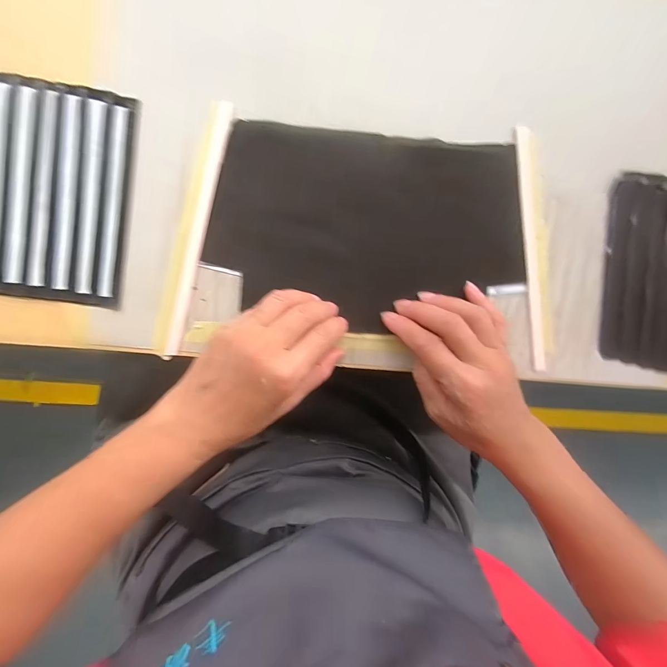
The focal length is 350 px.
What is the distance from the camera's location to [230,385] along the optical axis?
0.232 meters

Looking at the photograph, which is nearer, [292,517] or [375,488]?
[292,517]

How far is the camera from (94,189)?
0.289 m

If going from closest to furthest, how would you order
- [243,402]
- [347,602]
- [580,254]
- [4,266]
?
[347,602], [243,402], [4,266], [580,254]

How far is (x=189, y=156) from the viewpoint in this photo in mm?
291

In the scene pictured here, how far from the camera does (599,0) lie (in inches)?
17.37

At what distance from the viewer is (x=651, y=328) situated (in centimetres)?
32.5

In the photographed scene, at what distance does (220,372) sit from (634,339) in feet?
1.202

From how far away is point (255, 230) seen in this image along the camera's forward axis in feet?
1.083

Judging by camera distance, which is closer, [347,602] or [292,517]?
[347,602]

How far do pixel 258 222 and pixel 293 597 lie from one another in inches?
11.36

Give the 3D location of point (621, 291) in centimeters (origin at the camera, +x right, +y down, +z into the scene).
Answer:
(26.6, -3.9, 32.4)

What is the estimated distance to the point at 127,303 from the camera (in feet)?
0.971

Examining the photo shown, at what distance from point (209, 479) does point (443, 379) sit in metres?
0.274

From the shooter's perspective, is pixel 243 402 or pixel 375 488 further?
pixel 375 488

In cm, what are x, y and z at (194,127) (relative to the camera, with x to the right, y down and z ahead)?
(-11.6, -17.1, 29.1)

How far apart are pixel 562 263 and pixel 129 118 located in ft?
1.297

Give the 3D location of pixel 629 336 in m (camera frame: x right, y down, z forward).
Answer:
(0.274, 0.003, 0.324)

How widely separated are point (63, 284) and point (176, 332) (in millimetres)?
98

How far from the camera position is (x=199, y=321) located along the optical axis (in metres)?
0.300

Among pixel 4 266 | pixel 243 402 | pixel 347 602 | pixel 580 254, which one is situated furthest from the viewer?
pixel 580 254

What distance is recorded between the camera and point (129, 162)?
291mm
